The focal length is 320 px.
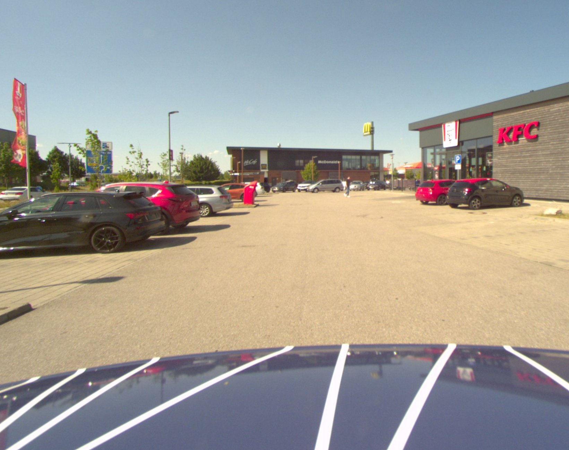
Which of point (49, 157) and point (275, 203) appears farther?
point (49, 157)

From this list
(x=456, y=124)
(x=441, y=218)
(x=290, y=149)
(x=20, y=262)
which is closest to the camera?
(x=20, y=262)

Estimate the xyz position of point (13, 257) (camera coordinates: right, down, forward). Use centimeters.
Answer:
(-645, 69, 935)

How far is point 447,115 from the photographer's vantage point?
2169 centimetres

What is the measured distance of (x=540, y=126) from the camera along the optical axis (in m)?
14.4

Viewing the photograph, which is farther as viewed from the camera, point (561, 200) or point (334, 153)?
point (334, 153)

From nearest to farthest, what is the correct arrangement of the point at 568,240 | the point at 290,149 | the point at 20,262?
the point at 568,240 → the point at 20,262 → the point at 290,149

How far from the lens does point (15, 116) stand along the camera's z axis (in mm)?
16462

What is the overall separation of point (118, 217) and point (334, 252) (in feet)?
16.4

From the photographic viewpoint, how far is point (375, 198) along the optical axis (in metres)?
24.2

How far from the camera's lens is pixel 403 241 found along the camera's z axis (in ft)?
26.4

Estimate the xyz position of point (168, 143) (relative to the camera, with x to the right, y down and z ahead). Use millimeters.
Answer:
(-6773, -4996, 20390)

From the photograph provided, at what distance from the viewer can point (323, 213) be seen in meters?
15.4

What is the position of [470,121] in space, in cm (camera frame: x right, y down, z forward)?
(1325, -727, 1982)

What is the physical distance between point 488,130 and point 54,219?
21.7m

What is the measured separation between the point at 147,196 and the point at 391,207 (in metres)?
12.0

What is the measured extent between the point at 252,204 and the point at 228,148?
54675 mm

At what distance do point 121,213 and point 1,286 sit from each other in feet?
7.48

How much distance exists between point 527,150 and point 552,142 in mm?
1591

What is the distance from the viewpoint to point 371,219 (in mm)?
12757

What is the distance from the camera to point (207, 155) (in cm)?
5807

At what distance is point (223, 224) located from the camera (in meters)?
13.4

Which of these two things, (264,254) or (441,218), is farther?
(441,218)
